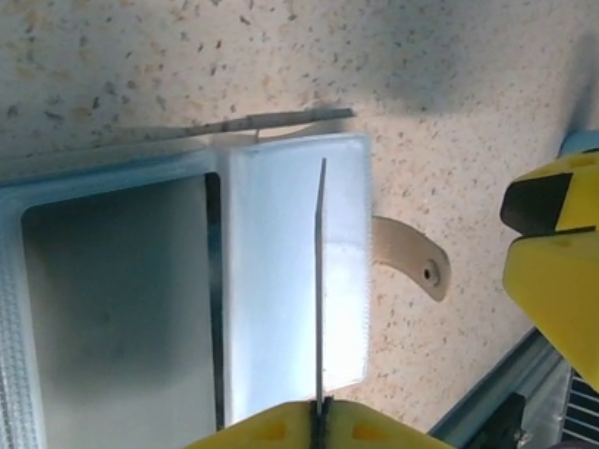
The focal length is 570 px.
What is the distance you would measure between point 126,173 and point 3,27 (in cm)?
3.8

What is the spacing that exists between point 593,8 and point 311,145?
14.28 inches

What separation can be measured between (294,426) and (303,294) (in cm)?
11.6

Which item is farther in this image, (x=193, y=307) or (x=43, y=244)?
(x=193, y=307)

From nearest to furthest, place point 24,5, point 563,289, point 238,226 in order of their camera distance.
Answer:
point 24,5 < point 563,289 < point 238,226

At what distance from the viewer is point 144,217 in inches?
5.36

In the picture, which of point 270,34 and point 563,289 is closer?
point 563,289

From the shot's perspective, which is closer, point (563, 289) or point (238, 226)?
point (563, 289)

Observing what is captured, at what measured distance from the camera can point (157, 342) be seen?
5.90 inches

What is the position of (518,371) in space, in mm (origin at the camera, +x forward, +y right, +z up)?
(475, 184, -124)

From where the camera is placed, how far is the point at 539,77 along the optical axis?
0.367 m

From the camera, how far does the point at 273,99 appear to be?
0.588ft

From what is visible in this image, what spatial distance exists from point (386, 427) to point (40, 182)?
86 millimetres

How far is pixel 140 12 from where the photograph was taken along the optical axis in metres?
0.137

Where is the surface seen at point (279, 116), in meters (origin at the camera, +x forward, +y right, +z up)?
(0.184, -0.006, 0.035)

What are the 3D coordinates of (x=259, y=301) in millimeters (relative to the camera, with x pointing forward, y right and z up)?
(181, -13, -24)

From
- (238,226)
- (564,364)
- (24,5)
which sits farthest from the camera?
(564,364)

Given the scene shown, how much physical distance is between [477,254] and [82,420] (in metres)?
0.265

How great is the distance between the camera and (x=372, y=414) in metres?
0.084

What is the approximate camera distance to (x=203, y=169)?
14.7 centimetres

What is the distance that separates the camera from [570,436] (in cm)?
67.4

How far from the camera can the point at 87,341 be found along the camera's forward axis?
133 mm

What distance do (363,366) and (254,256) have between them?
0.259 feet
